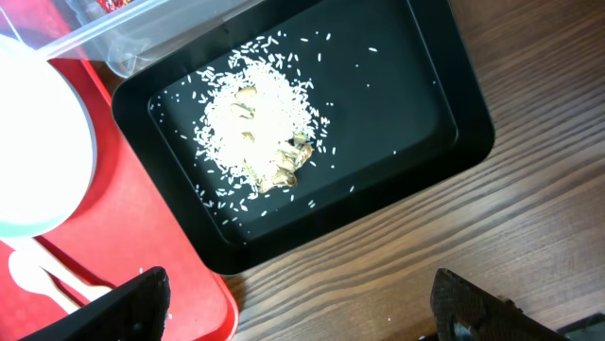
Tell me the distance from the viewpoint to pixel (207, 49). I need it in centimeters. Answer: Roughly 24.9 cm from the viewpoint.
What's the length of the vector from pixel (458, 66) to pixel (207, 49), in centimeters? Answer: roughly 20.1 cm
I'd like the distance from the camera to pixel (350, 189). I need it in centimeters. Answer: The depth is 29.2 cm.
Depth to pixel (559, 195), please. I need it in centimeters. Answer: About 29.2 cm from the camera.
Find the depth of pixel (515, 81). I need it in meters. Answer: 0.270 m from the camera.
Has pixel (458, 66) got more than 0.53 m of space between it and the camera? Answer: no
